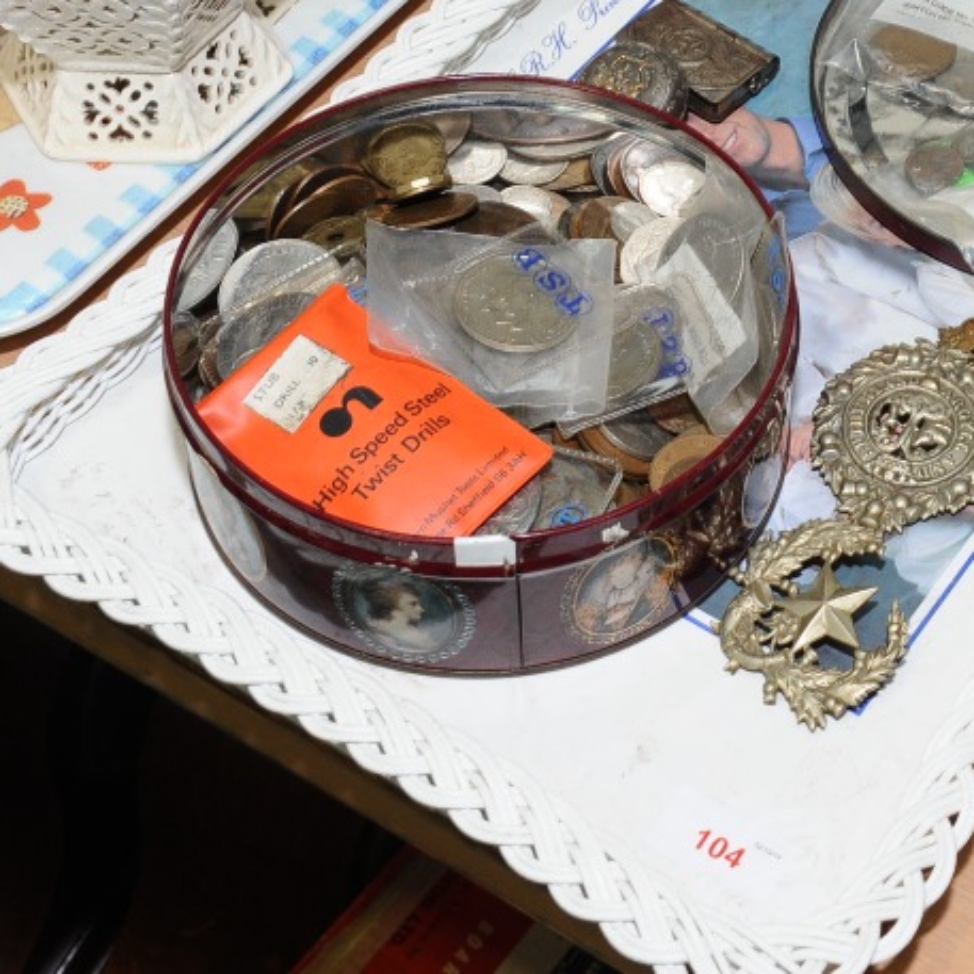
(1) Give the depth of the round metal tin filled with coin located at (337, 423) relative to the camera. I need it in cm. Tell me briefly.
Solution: It's 89.4 cm away.
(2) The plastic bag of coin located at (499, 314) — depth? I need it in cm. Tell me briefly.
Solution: It's about 92.4 cm away.
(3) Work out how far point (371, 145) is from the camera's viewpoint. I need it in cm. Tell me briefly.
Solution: 96.8 cm.
